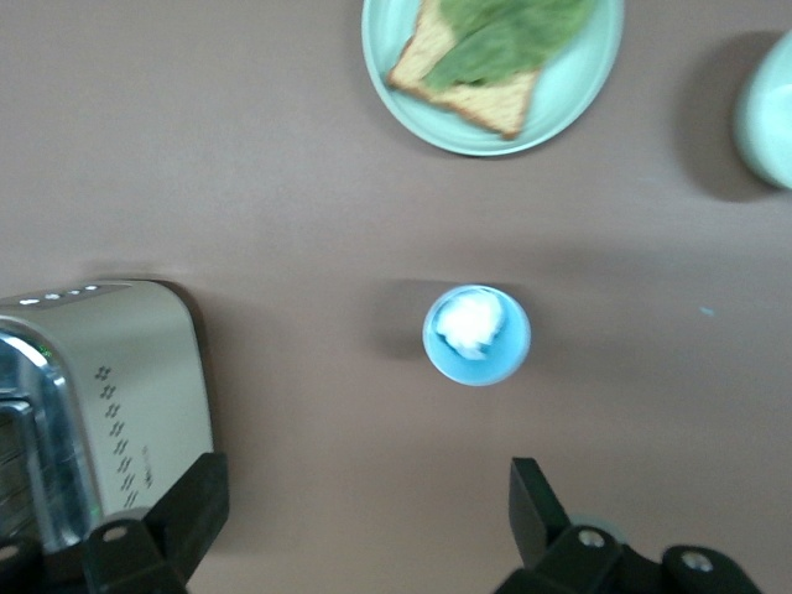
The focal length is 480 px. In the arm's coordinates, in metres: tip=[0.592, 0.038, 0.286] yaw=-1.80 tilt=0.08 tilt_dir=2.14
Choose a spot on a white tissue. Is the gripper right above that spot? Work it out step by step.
White tissue: at (468, 322)
Going straight down, the gripper lands at: (405, 325)
Error right in the image ≈ 0.055 m
Error up in the image ≈ 0.010 m
Image right, in the arm's axes = (cos(yaw), sin(yaw)) = (cos(-1.80), sin(-1.80)) = (-0.227, -0.974)
Image up, in the arm's axes = (-sin(yaw), cos(yaw)) = (0.974, -0.227)
Move = error right × image right + error up × image up = 0.055 × (-0.227, -0.974) + 0.010 × (0.974, -0.227) = (-0.003, -0.056) m
Target = tip + move = (0.592, 0.038) + (-0.003, -0.056) = (0.589, -0.018) m
Distance to move = √((-0.003)² + (-0.056)²) = 0.056 m
Lined up (within 0.02 m)? 0.056 ≥ 0.02, so no
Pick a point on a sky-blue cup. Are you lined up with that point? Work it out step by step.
Sky-blue cup: at (507, 352)
Going straight down, the gripper lands at: (405, 325)
Error right in the image ≈ 0.083 m
Error up in the image ≈ -0.009 m
Image right, in the arm's axes = (cos(yaw), sin(yaw)) = (cos(-1.80), sin(-1.80)) = (-0.227, -0.974)
Image up, in the arm's axes = (-sin(yaw), cos(yaw)) = (0.974, -0.227)
Move = error right × image right + error up × image up = 0.083 × (-0.227, -0.974) + (-0.009) × (0.974, -0.227) = (-0.028, -0.079) m
Target = tip + move = (0.592, 0.038) + (-0.028, -0.079) = (0.564, -0.041) m
Distance to move = √((-0.028)² + (-0.079)²) = 0.084 m
Lined up (within 0.02 m)? 0.084 ≥ 0.02, so no
